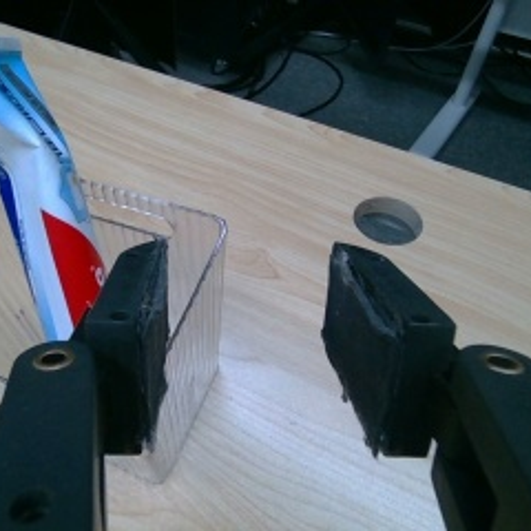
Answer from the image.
Before I do anything, I need to know how wide the round grey grommet is. (Unit: inches) Reply in plain English.
=> The round grey grommet: about 1.9 inches.
From the camera's point of view, which is nearer: the round grey grommet or the toothpaste tube? Reply in plain English.
=> Should be the toothpaste tube.
